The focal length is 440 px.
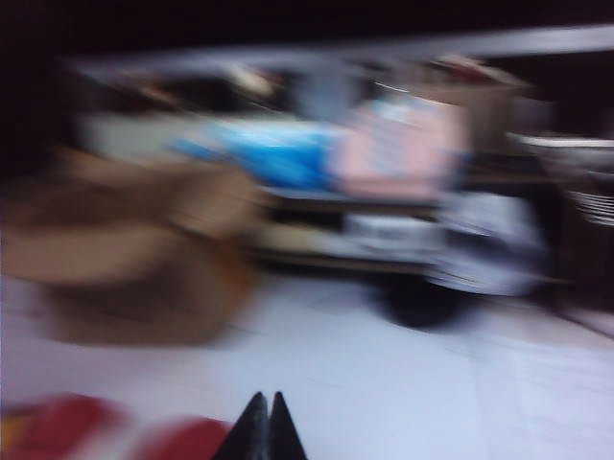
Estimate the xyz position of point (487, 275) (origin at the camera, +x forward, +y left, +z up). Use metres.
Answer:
(0.406, -0.163, -0.044)

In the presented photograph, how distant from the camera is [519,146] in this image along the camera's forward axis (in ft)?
1.921

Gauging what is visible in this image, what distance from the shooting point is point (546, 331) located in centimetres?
41.4

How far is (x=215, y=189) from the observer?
0.395 meters

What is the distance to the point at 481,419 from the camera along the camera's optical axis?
32.3cm

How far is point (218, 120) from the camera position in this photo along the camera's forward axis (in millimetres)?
702

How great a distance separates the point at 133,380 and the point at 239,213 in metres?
0.177

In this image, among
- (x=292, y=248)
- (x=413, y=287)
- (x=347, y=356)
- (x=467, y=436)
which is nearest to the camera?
(x=467, y=436)

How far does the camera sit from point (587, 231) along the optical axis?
0.432m

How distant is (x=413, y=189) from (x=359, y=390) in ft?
0.635

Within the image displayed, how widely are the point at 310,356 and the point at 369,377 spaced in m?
0.060

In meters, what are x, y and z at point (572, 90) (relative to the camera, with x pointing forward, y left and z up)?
(0.580, -0.344, 0.183)

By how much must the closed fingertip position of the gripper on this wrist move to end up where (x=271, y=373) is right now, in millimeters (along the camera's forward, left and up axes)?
(288, 28, -90)

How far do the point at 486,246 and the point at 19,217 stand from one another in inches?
18.15

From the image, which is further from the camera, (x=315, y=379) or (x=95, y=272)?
(x=315, y=379)

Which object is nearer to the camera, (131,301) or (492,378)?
(492,378)

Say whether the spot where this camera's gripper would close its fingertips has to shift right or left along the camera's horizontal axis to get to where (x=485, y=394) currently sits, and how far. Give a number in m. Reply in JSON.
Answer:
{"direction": "right", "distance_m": 0.145}

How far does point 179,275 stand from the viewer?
390 mm

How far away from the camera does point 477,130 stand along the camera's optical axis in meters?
0.601

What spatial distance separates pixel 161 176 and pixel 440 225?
289 millimetres

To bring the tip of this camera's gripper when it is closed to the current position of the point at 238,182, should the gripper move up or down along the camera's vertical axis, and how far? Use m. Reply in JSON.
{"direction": "up", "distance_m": 0.080}

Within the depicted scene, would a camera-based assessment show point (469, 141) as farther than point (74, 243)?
Yes

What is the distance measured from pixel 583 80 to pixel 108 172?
595 mm

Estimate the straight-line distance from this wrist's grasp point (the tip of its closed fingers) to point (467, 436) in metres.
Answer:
0.268

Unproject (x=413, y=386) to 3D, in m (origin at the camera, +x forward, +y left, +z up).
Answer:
(0.358, -0.082, -0.130)

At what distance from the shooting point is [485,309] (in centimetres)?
45.3

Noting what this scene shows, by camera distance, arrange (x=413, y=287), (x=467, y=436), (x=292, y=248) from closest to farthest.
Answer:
(x=467, y=436)
(x=413, y=287)
(x=292, y=248)
